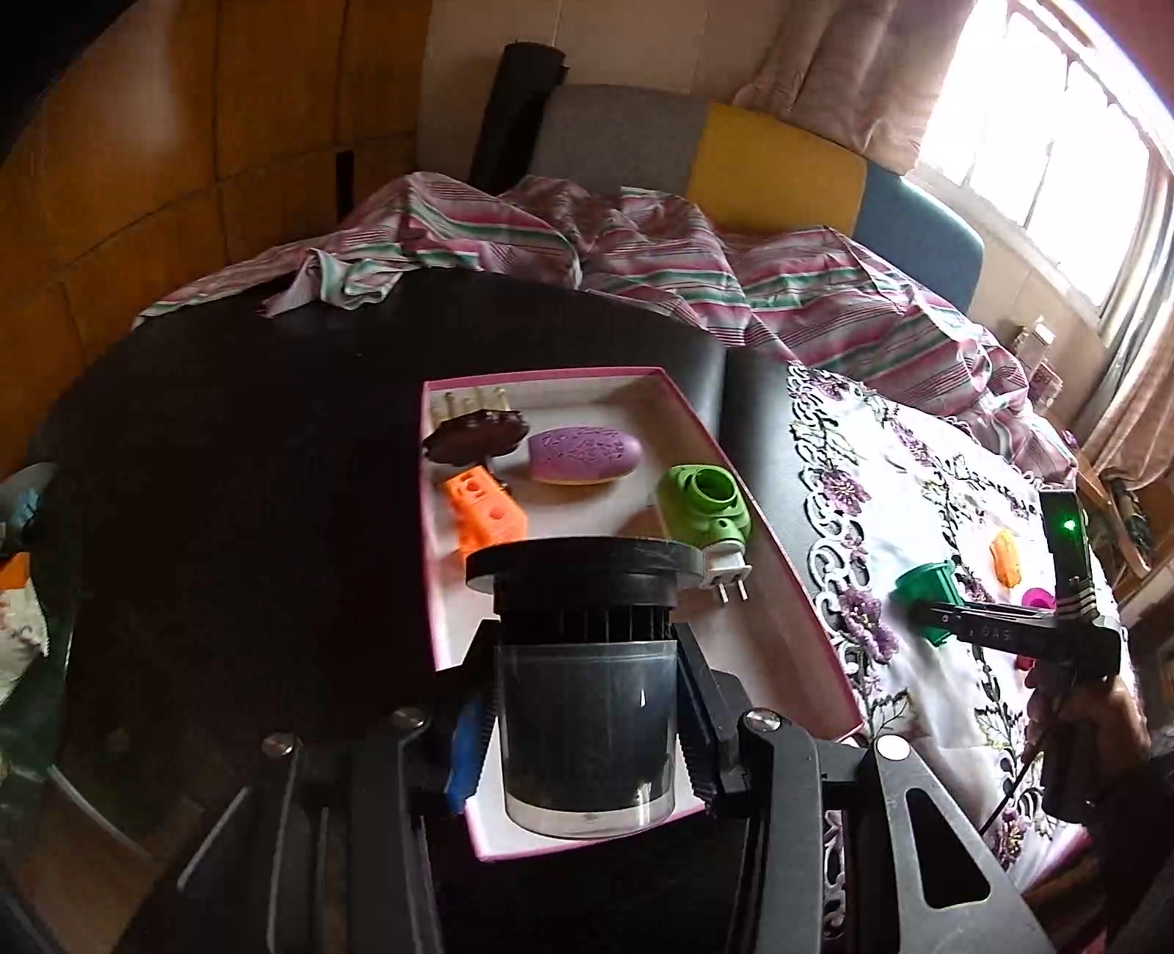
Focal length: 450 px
Operator: Between the purple oval case and the striped bedsheet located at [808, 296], which is nearer the lens? Reply in plain English.
Robot: Should be the purple oval case.
Operator: What is the longest dimension of the purple oval case? Reply in plain English.
Robot: Around 7 centimetres long.
Operator: Depth to the orange perforated block located at [486, 511], please. Reply in plain English.
Robot: Roughly 20 centimetres.
